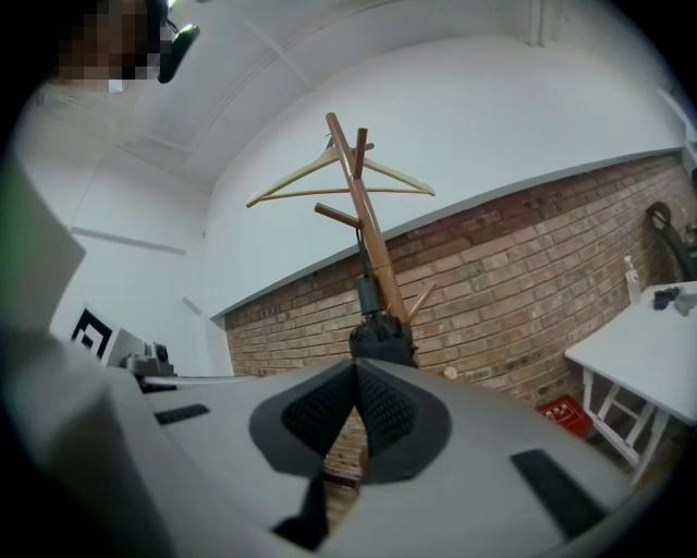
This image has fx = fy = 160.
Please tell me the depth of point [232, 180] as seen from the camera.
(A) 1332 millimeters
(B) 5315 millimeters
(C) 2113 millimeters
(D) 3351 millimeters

A

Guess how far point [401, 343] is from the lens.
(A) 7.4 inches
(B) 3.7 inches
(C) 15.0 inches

A

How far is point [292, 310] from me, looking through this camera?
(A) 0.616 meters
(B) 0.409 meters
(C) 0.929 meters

C

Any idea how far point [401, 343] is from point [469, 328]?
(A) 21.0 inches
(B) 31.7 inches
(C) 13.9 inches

A

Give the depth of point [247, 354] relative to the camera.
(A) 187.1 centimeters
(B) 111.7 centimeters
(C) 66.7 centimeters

B

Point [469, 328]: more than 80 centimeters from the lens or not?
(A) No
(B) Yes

A

